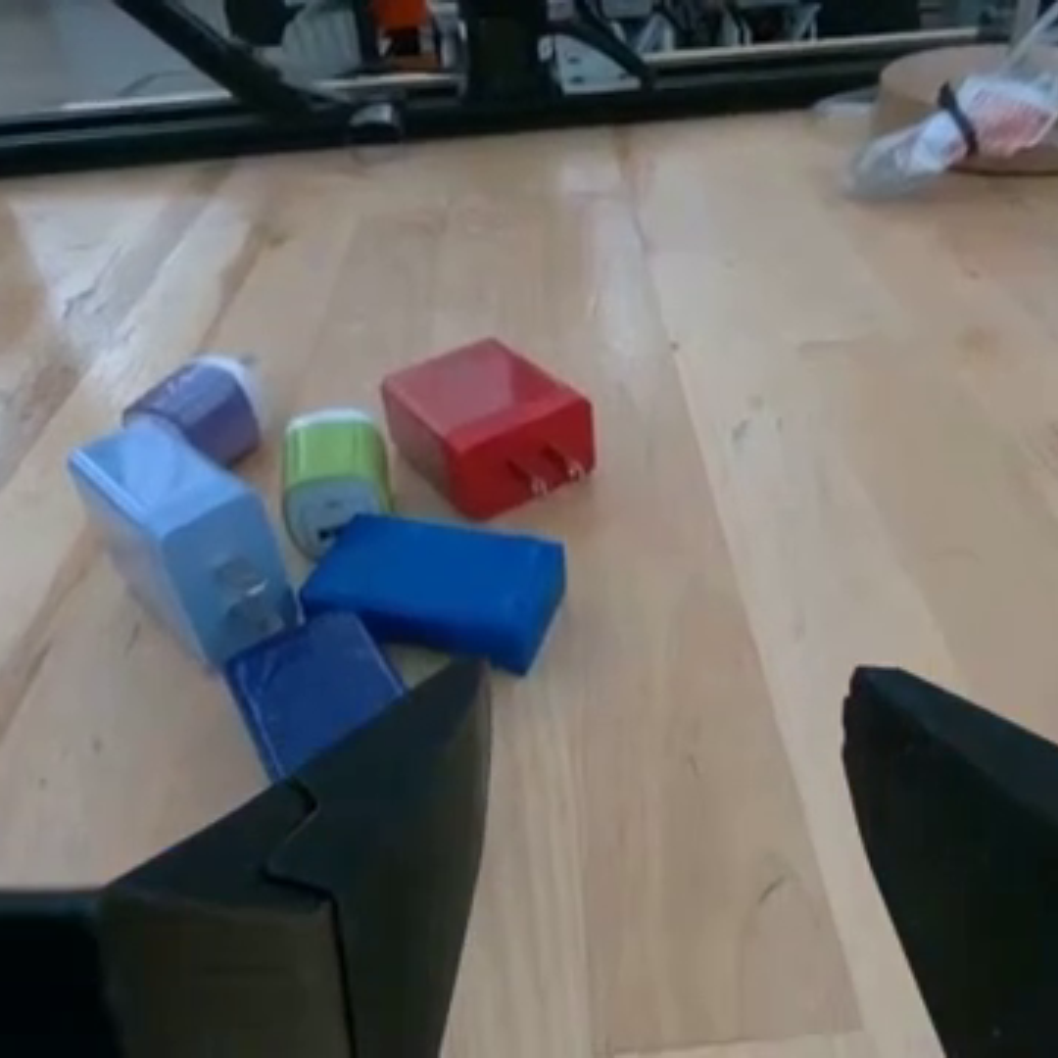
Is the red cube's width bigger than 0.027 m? Yes.
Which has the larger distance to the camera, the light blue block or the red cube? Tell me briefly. The farther one is the red cube.
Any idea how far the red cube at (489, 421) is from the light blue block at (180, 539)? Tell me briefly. Best guess: 0.096 m.
